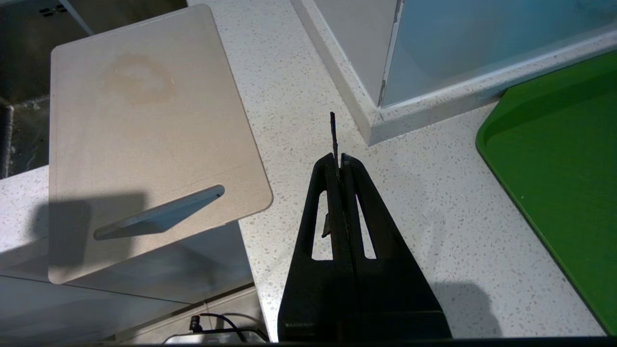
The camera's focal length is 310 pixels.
the cutting board width estimate (centimeters): 24.7
depth to the cutting board (centimeters): 39.5
